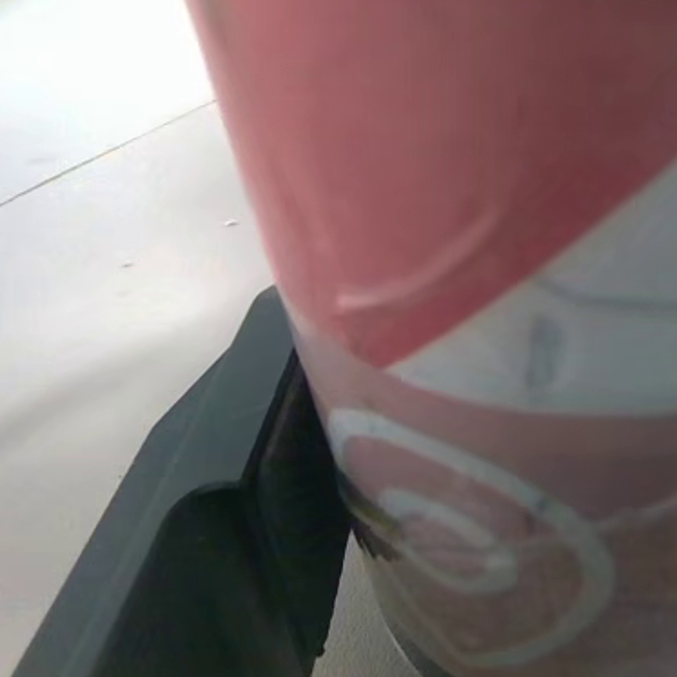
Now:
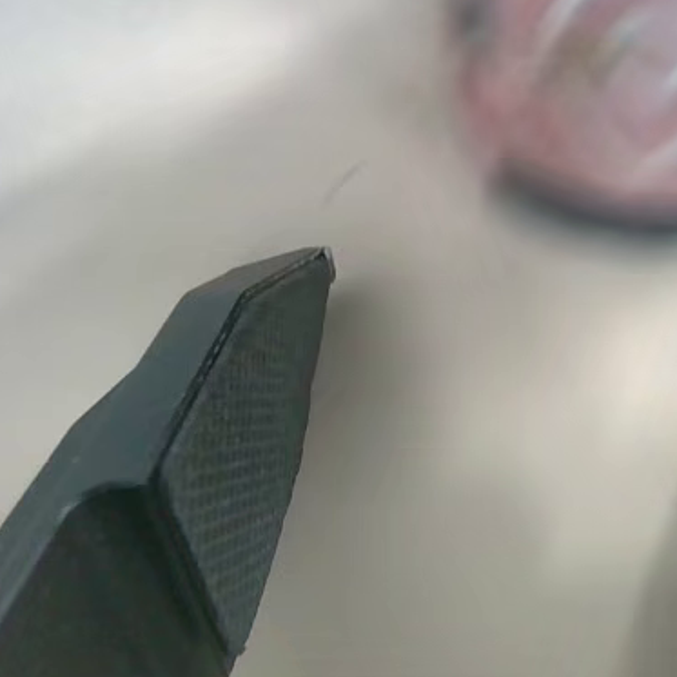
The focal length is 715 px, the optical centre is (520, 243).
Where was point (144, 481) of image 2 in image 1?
on the gripper
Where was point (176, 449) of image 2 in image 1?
on the gripper
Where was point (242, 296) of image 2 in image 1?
on the gripper
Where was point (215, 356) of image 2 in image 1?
on the gripper
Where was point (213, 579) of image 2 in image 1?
on the gripper
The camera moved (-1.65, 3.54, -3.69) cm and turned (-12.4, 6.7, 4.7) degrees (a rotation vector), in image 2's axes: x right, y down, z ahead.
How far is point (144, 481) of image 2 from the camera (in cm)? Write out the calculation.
In image 1: it moves with the camera, so can't triangulate
Depth ≈ 5.5 cm
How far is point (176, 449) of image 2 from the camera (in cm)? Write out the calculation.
In image 1: it moves with the camera, so can't triangulate
Depth ≈ 5.8 cm
